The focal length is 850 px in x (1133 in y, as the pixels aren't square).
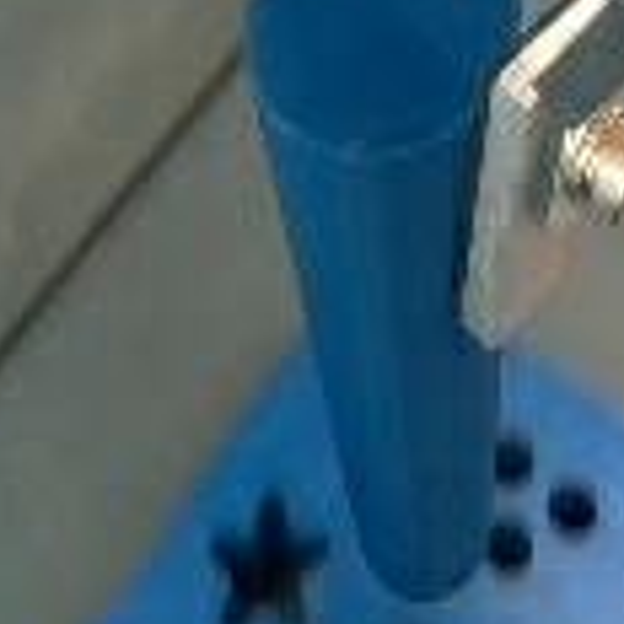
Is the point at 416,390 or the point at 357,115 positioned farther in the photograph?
the point at 416,390

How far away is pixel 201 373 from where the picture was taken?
0.41 meters

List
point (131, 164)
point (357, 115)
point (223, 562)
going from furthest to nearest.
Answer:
point (131, 164)
point (223, 562)
point (357, 115)

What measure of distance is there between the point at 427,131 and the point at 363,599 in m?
0.20

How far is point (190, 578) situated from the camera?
1.012 feet

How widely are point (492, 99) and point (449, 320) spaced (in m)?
0.04

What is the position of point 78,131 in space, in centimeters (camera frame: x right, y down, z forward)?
(-12.2, -7.1, 45.1)

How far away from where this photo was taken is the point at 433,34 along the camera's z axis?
12.4 centimetres

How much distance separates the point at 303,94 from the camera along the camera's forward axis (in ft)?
0.40

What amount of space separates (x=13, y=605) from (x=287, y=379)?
0.14m

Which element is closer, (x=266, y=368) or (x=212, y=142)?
(x=266, y=368)

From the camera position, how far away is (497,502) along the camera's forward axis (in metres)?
0.31

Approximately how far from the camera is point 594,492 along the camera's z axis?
12.01 inches

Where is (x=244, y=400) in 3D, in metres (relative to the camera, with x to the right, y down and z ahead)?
(-0.031, 0.032, 0.401)

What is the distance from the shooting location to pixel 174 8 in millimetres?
482

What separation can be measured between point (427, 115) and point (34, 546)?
313 millimetres

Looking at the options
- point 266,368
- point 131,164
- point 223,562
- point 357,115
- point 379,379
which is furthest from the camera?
point 131,164

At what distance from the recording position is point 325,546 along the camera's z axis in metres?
0.31

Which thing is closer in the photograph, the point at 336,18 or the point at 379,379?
the point at 336,18

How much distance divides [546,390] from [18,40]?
292mm

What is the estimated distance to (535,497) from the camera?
30.7 centimetres

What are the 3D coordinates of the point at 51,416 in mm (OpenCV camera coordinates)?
(-125, 38, 409)

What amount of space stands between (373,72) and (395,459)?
80 mm
